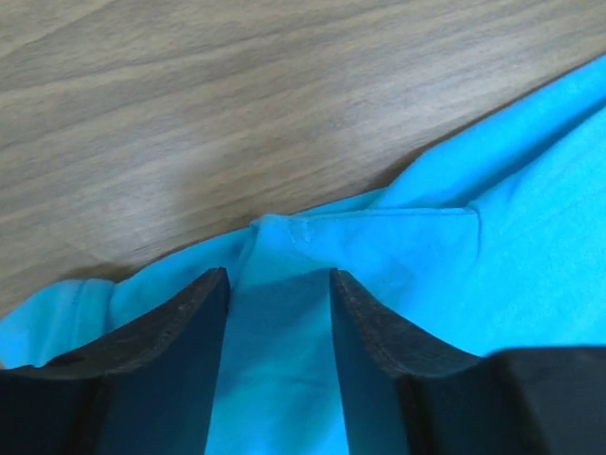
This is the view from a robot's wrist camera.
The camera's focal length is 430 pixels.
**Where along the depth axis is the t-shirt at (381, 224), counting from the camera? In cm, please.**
It's roughly 15.8 centimeters from the lens.

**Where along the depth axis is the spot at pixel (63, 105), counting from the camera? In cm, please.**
It's roughly 15.0 centimeters from the lens.

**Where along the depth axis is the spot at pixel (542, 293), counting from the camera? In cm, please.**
It's roughly 18.5 centimeters from the lens.

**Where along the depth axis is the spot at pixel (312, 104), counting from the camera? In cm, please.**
It's roughly 16.1 centimeters from the lens.

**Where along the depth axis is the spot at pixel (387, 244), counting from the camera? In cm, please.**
It's roughly 16.0 centimeters from the lens.

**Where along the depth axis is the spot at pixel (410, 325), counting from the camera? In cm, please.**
It's roughly 9.3 centimeters from the lens.

